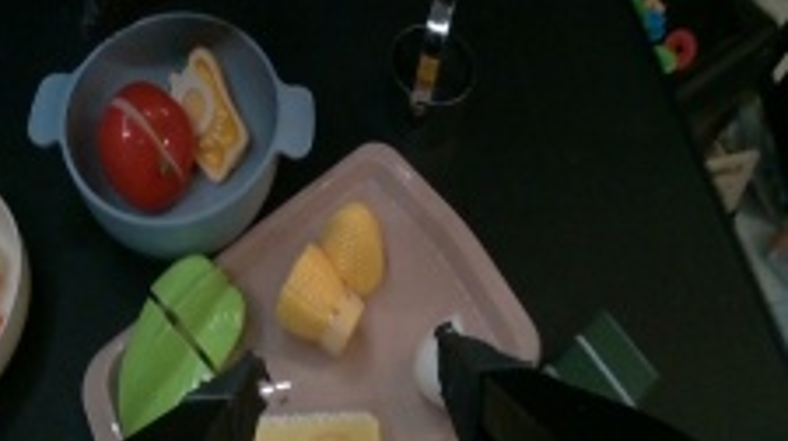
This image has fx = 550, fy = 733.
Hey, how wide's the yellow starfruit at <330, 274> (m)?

0.043 m

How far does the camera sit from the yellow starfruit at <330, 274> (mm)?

315 mm

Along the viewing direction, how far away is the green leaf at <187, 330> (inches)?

11.3 in

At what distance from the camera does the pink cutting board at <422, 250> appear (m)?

0.359 m

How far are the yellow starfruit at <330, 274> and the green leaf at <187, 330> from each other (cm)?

8.3 cm

